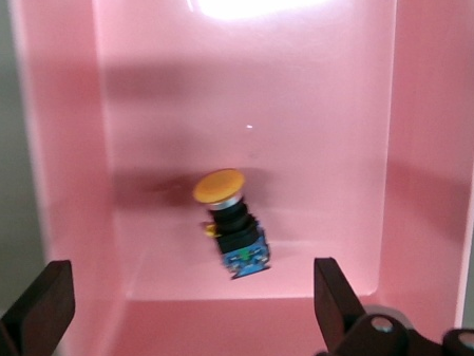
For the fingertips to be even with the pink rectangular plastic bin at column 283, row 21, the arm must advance 5.7 inches.
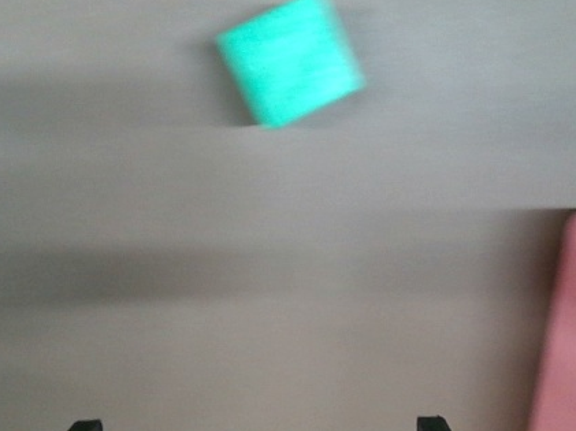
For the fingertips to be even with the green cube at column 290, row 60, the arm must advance 3.4 inches.
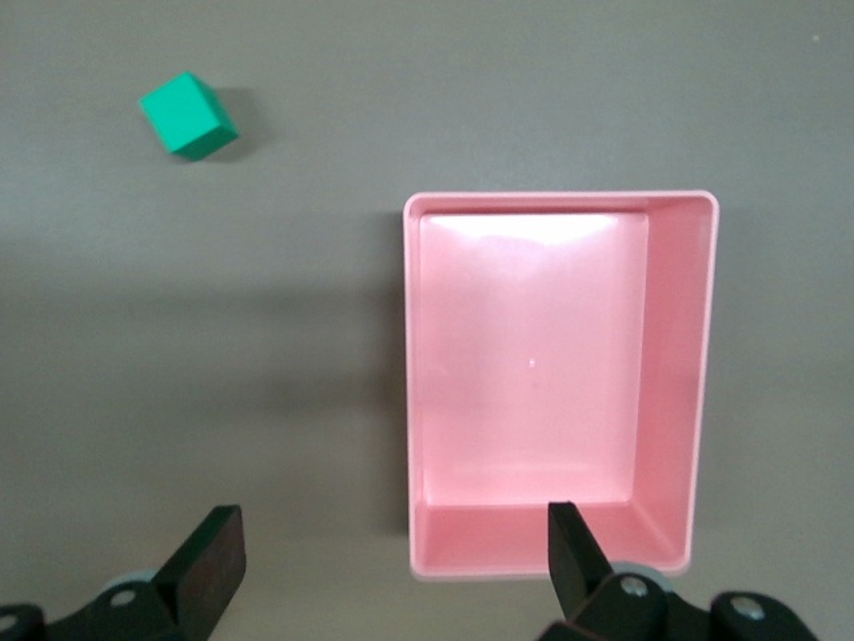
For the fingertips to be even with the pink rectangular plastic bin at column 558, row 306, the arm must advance 13.5 inches.
